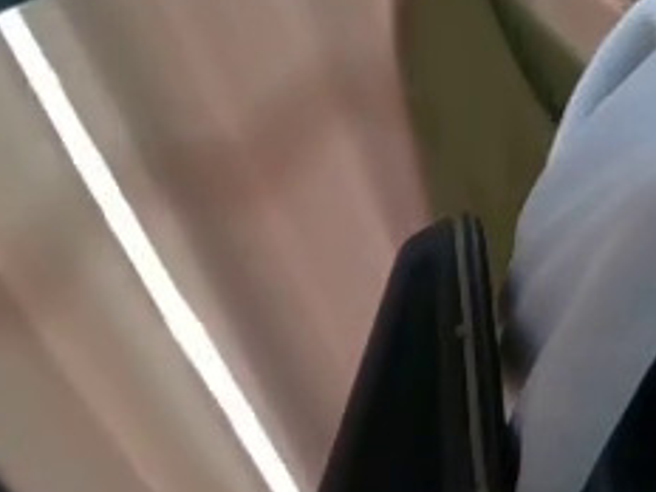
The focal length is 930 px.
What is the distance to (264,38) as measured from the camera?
0.65 metres

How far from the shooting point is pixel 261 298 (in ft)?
2.48

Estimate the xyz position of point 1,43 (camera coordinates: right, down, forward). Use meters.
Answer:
(-0.203, -0.127, 0.609)

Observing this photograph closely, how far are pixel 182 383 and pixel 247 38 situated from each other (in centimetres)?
29.5

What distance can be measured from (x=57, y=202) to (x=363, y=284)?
25.4cm

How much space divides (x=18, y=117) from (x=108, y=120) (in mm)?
57

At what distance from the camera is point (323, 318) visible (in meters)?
0.79

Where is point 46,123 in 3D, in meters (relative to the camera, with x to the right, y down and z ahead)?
(-0.185, -0.081, 0.640)

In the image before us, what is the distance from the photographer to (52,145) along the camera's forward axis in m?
0.65

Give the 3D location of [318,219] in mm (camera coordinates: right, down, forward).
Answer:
(-6, -21, 736)

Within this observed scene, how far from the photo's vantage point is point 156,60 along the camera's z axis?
64.1 centimetres

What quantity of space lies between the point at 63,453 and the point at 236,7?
40.0 centimetres

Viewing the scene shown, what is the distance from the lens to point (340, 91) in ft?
2.27

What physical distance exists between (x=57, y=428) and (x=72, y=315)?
11.4cm

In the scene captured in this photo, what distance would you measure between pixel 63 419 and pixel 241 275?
190mm

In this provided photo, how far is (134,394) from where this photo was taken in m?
0.77

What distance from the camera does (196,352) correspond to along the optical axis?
2.542ft

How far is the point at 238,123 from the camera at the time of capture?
0.68m
